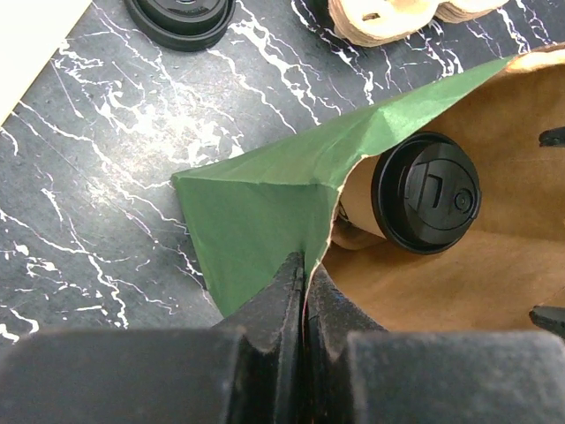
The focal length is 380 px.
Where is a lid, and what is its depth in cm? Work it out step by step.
Pixel: (425, 181)
Opposite edges: (377, 224), (472, 164)
Size in the image = √((472 − 377)² + (224 − 164)²) = 112 px
Real size ≈ 7.4 cm
Depth = focal length × real size ÷ size in the image = 380 × 7.4 ÷ 112 = 25.1 cm
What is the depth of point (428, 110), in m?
0.11
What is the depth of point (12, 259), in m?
0.29
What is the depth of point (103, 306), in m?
0.31
